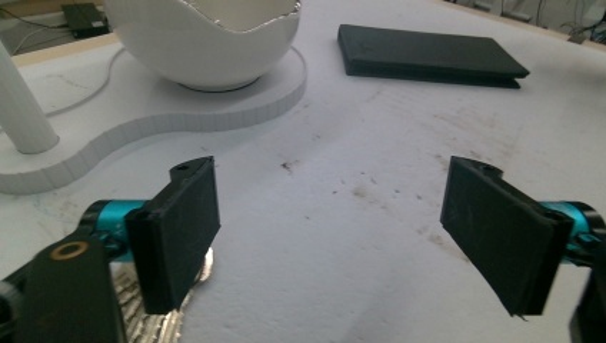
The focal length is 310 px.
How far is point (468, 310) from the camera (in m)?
0.142
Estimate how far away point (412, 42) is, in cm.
34.7
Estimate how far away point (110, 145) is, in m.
0.197
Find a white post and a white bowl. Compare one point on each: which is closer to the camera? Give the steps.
White post: pixel (22, 107), depth ≈ 16.2 cm
White bowl: pixel (207, 43), depth ≈ 18.7 cm
Comparison: 16.2 < 18.7
Closer to the camera: white post
